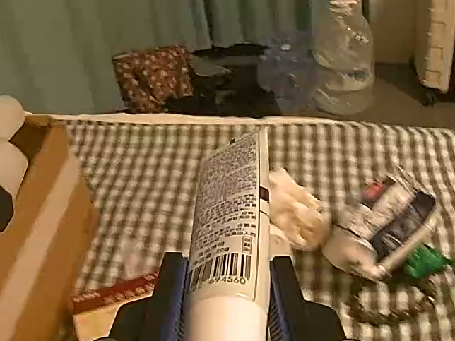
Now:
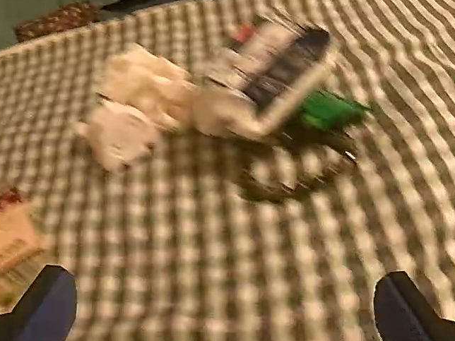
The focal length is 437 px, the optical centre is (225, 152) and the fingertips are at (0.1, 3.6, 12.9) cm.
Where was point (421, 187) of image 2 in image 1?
out of view
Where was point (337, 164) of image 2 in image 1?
[420, 303]
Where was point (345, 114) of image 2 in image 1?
[433, 266]
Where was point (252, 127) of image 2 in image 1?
[371, 271]
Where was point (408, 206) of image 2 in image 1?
out of view
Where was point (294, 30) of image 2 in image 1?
[411, 192]
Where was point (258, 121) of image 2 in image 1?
[376, 266]
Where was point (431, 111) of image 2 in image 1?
out of view
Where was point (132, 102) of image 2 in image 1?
[273, 219]
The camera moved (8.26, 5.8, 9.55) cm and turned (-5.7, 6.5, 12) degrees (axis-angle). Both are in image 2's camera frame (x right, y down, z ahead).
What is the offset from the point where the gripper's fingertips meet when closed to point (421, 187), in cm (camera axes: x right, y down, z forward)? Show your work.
Match in image 1: out of view, so can't triangulate
Depth by eye ~ 25.1 cm
Right of the camera ~ 12.1 cm
Down from the camera ~ 2.2 cm
From the fingertips = (right, down, depth) - fingertips = (12.1, 2.2, 25.1) - (0.1, 3.6, 12.9) = (12.0, -1.4, 12.2) cm
Would the fingertips close on that exact spot? no
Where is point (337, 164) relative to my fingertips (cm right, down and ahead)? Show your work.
Match in image 1: (420, 303)
Lens distortion: too large to triangulate
Depth by eye ~ 28.7 cm
Right of the camera = (x - centre x) * depth / focal length = (337 - 225) * 28.7 / 437 = 7.4 cm
Down from the camera = (y - centre y) * depth / focal length = (164 - 152) * 28.7 / 437 = 0.8 cm
From the fingertips = (right, down, depth) - fingertips = (7.4, 0.8, 28.7) - (0.1, 3.6, 12.9) = (7.3, -2.8, 15.8) cm
Would the fingertips close on that exact spot? no
